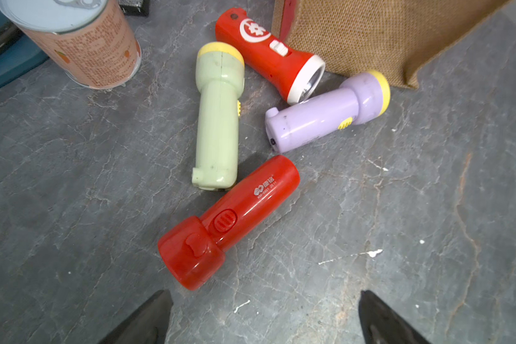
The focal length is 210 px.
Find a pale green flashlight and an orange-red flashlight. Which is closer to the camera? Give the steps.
Pale green flashlight: pixel (217, 120), depth ≈ 18.0 cm
Orange-red flashlight: pixel (265, 52), depth ≈ 20.3 cm
Comparison: 18.0 < 20.3
Answer: pale green flashlight
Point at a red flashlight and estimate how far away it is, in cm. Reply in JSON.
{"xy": [230, 220], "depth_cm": 15.8}
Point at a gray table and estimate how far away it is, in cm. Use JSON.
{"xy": [65, 184], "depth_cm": 18.4}
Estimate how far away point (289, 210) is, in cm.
20.5
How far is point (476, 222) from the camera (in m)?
0.23
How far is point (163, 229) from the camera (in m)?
0.19
